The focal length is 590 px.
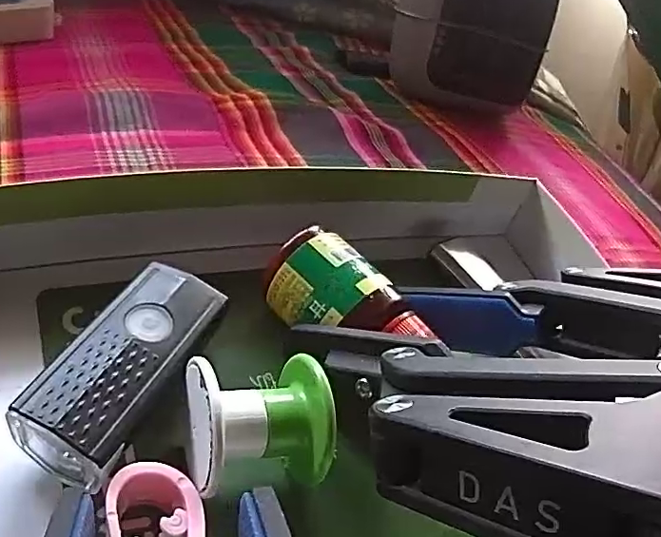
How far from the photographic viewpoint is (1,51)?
0.296 metres

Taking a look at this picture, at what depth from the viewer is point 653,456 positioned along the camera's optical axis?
76 mm

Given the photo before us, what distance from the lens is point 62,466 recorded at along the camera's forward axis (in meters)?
0.119

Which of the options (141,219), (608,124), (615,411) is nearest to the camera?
(615,411)

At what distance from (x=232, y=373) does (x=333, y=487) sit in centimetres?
4.5

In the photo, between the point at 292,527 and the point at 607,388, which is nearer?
the point at 607,388

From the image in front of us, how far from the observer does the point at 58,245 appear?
171mm

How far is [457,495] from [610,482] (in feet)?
0.092

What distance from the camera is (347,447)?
0.164 m

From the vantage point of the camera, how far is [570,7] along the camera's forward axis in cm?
61.8

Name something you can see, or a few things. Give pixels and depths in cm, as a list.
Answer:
- red-capped bottle [328, 283]: 16.8 cm
- black bike light [115, 364]: 13.1 cm
- grey heater [476, 3]: 34.5 cm

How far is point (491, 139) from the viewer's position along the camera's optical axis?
384 mm

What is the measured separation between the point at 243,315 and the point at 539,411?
0.114 meters

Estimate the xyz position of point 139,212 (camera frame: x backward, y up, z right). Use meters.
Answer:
(-0.179, 0.019, -0.060)

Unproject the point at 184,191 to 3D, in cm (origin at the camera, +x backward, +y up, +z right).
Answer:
(-18.3, 2.5, -4.6)

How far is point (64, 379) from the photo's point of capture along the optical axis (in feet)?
0.402

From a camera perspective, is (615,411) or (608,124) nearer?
(615,411)
